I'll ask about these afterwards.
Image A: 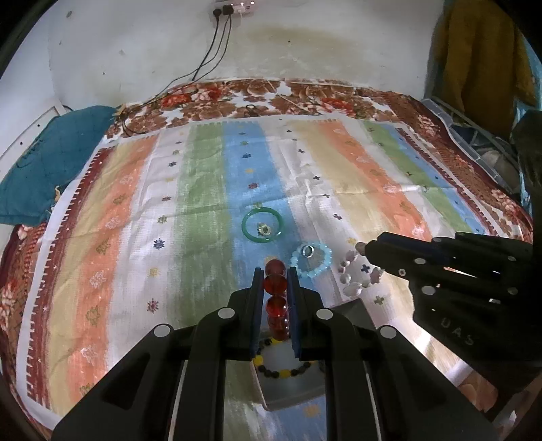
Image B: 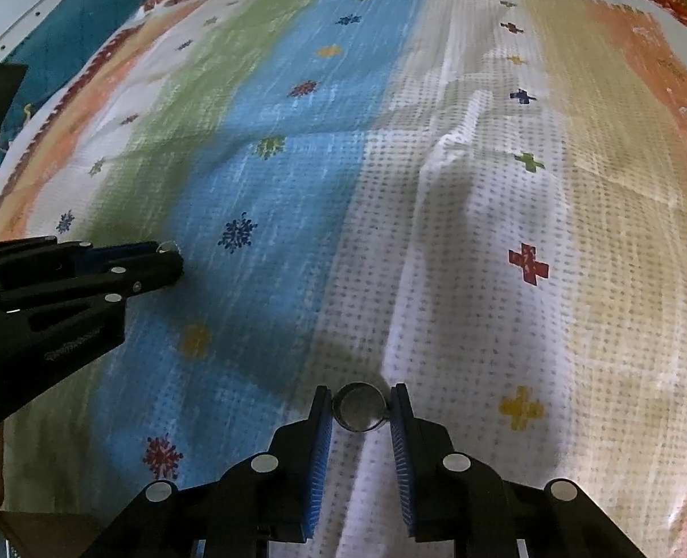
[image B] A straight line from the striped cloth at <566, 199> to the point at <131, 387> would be 23 centimetres long.
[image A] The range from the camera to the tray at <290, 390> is 20 centimetres.
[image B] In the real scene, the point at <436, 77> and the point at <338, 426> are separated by 21 centimetres, point to point.
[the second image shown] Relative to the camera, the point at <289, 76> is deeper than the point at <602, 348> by 12 centimetres.
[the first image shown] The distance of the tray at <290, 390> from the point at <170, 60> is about 110 centimetres.
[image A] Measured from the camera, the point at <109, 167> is 47 centimetres away.
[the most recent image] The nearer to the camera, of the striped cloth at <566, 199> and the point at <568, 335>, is the point at <568, 335>.
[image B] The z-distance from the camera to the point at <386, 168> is 17 centimetres.
